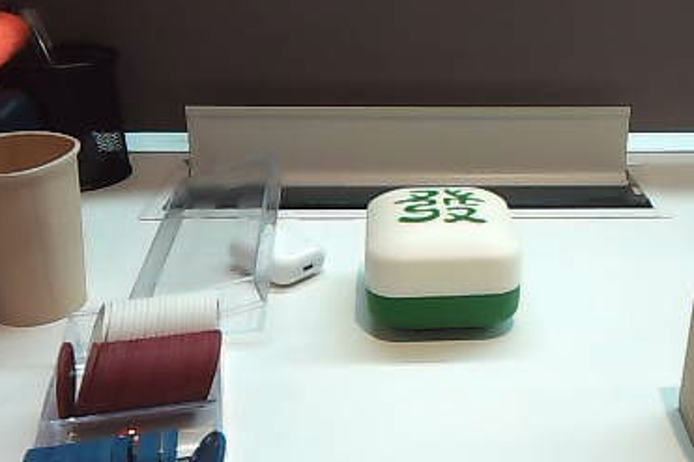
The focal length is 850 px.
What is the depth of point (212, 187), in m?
0.675
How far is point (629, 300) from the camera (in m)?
0.519
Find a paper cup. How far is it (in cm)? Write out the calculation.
Location: (10, 184)
Endpoints: (3, 134), (11, 324)
Size in the image = sqrt((11 - 3)^2 + (324 - 134)^2) = 190 px
True size: about 10.9 cm
Distance from the camera = focal length * true size / size in the image = 850 * 10.9 / 190 = 48.8 cm
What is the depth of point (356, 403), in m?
0.420
